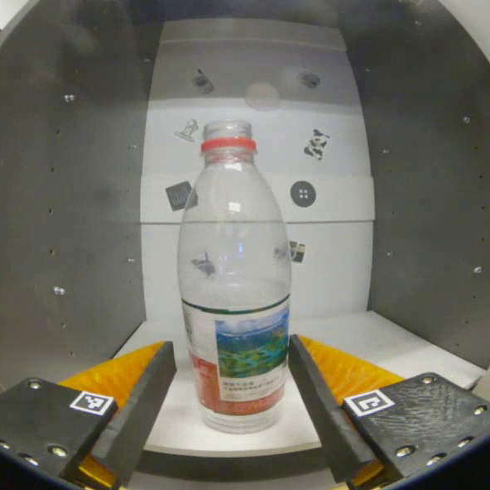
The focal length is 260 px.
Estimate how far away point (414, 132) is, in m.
0.269
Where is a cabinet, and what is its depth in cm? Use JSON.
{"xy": [50, 180], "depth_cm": 16.5}
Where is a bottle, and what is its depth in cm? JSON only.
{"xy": [234, 280], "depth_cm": 12.3}
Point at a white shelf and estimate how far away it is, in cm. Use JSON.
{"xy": [365, 338], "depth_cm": 27.7}
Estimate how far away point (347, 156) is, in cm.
38.8
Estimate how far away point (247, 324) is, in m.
0.119
